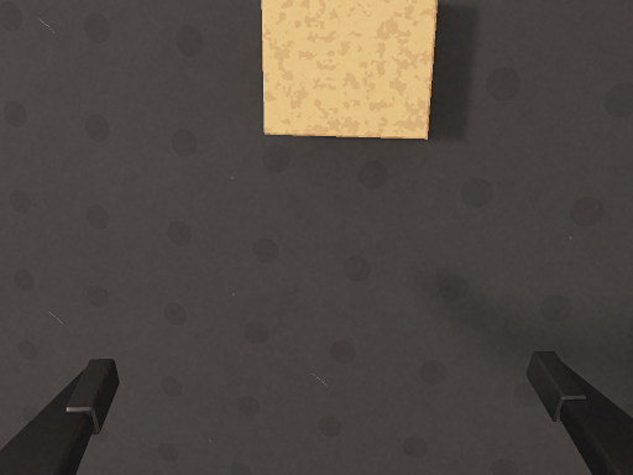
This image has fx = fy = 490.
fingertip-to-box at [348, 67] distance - 0.12m
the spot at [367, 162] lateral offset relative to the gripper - right 0.03m
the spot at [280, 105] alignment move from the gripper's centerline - left 0.01m / up 0.03m
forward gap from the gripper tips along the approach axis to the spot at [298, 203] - 0.13m
